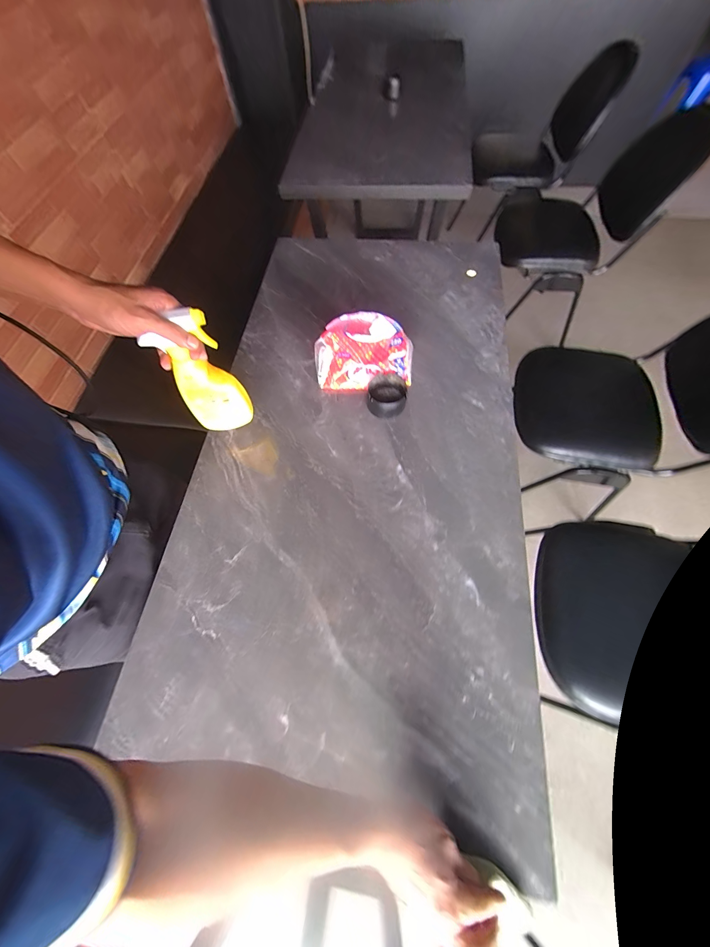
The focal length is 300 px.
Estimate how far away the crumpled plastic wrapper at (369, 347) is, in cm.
61.4
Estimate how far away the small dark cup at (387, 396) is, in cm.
59.4
